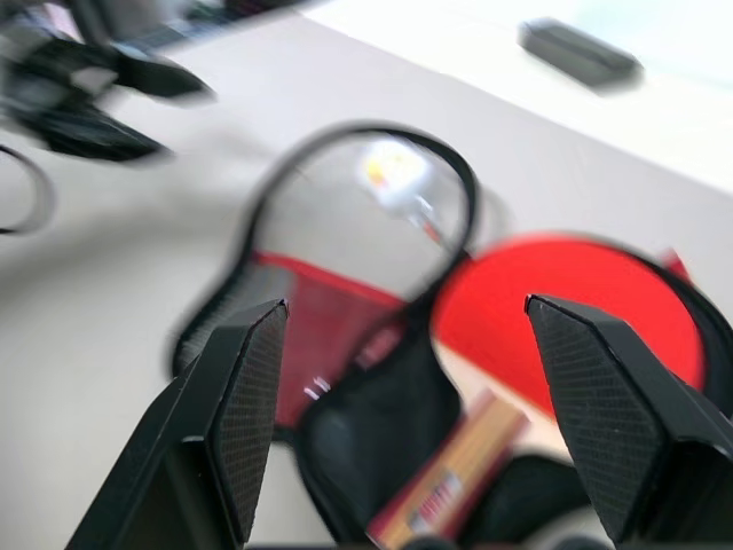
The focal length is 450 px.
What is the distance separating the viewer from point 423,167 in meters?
0.349

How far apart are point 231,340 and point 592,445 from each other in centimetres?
6.5

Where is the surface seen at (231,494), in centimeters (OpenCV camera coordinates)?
(-1.9, 3.2, 6.6)

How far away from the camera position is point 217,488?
64 mm

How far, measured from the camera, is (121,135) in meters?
0.282

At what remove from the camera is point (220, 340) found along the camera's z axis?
7.8 cm

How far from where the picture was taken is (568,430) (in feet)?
0.282

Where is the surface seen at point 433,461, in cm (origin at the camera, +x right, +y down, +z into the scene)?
(3.5, 8.8, 21.3)

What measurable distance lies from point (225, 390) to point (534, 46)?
64.2 centimetres

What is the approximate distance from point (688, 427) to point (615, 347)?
0.017 metres

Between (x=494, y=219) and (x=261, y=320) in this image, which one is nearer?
(x=261, y=320)

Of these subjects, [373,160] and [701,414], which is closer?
[701,414]

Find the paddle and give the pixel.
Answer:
[504, 304]

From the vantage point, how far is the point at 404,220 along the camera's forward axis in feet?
1.156

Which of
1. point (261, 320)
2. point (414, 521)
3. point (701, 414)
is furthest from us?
point (414, 521)

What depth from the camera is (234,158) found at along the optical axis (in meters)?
0.428

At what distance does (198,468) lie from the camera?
0.062m

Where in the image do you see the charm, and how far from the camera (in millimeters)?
(395, 172), 345 millimeters

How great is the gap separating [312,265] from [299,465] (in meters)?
0.144
